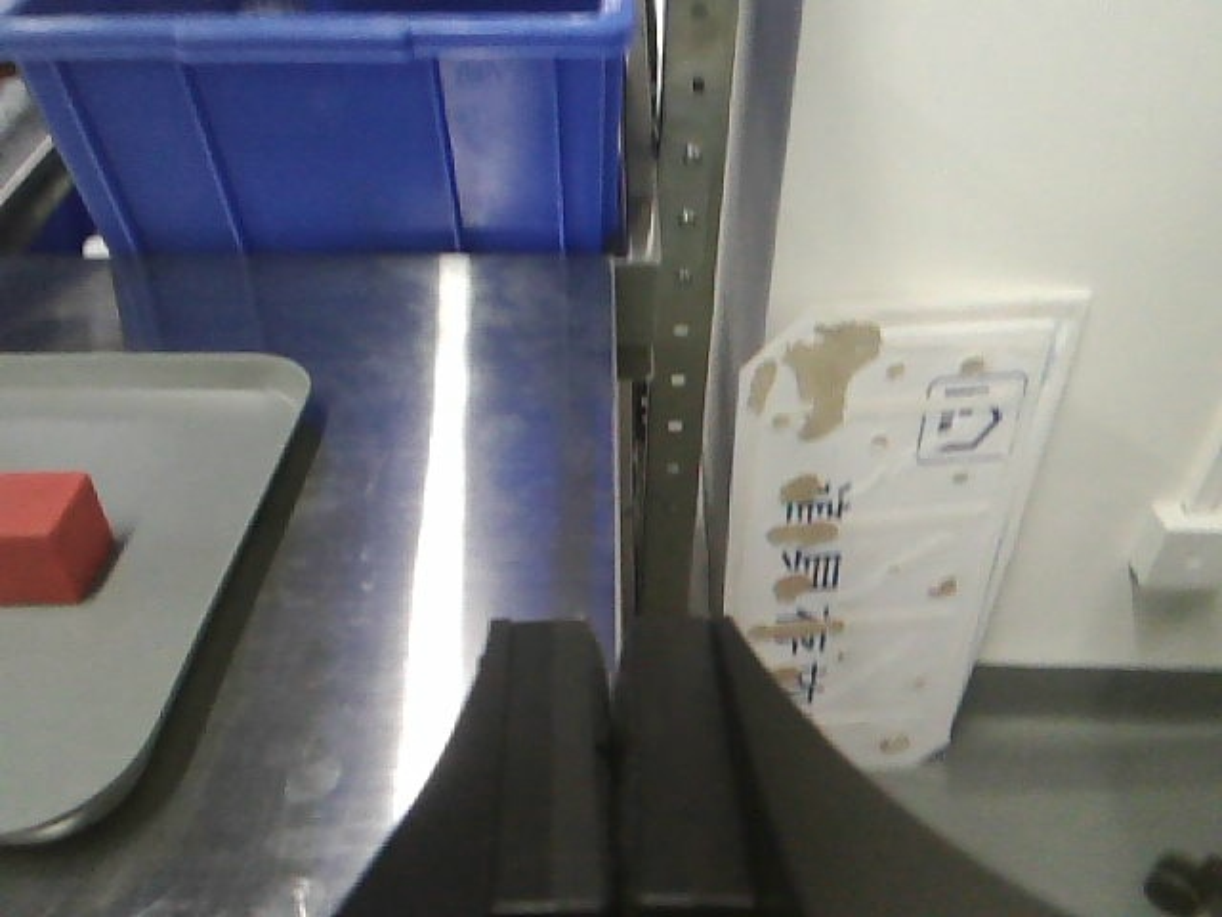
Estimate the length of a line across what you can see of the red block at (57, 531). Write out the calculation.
Physical size ≈ 4.5 cm
Endpoints: (57, 472), (57, 602)
Size in pixels = 602 - 472 = 130 px
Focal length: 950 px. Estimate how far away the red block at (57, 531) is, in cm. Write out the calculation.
Depth = focal length * physical size / size in pixels = 950 * 4.5 / 130 = 32.9 cm
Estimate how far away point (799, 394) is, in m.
0.84
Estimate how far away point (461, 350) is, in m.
0.48
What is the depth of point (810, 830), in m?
0.07
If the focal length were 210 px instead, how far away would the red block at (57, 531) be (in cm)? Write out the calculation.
Depth = focal length * physical size / size in pixels = 210 * 4.5 / 130 = 7.3 cm
